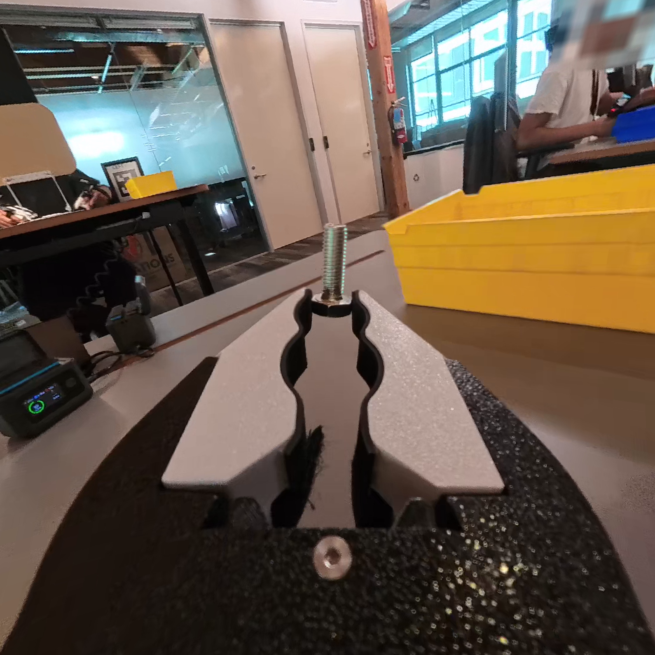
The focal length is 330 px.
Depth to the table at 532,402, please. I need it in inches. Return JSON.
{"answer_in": 9.2}
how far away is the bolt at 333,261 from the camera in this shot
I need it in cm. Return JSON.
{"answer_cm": 13.2}
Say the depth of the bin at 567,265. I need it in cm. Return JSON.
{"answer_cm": 28.2}
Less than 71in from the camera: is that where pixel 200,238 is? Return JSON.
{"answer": false}
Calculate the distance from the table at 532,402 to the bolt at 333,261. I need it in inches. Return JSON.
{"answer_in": 7.5}
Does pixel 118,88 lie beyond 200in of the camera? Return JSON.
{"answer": false}
